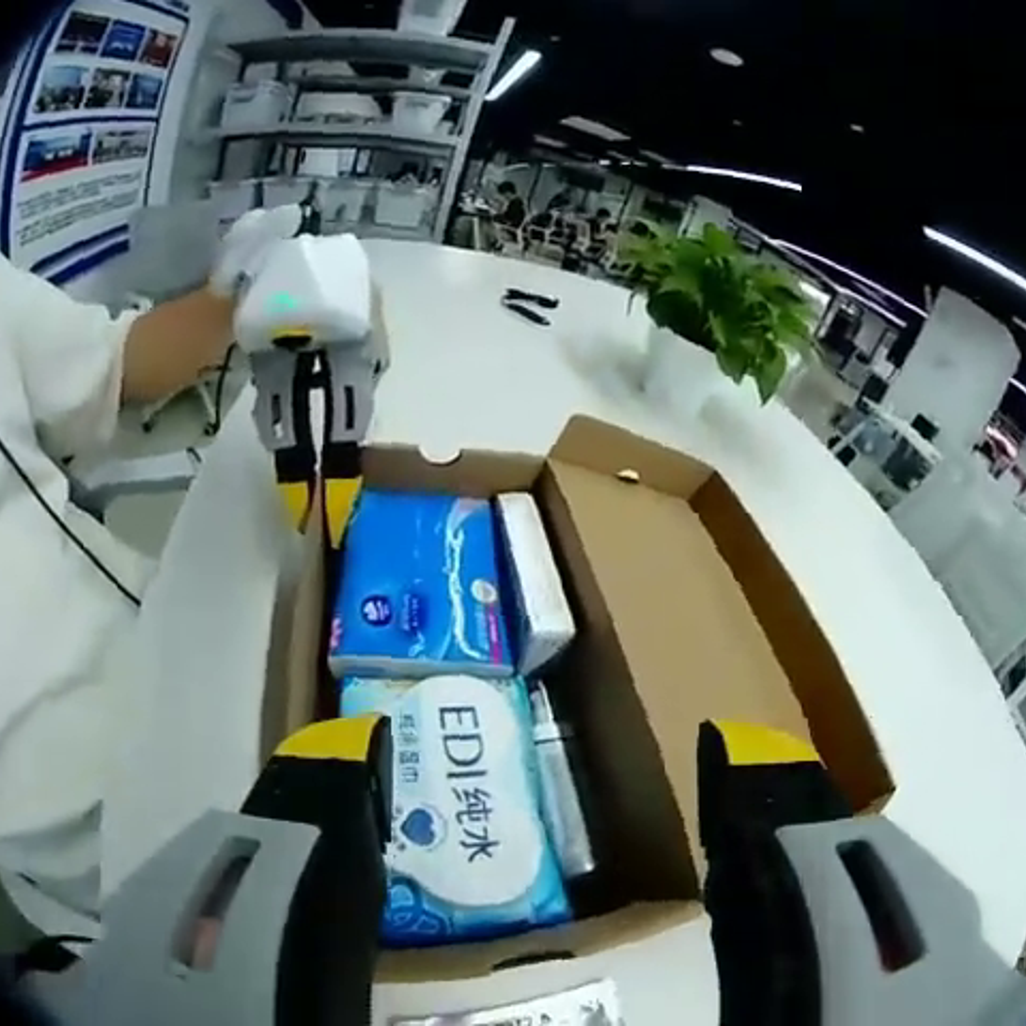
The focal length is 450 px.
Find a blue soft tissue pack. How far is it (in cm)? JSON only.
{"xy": [420, 608], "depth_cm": 23.4}
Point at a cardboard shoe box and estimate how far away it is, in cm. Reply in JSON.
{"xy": [700, 631], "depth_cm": 25.7}
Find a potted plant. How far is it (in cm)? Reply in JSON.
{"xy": [734, 304], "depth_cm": 57.0}
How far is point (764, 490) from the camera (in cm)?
62.7
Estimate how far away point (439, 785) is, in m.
0.163
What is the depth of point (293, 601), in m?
0.277
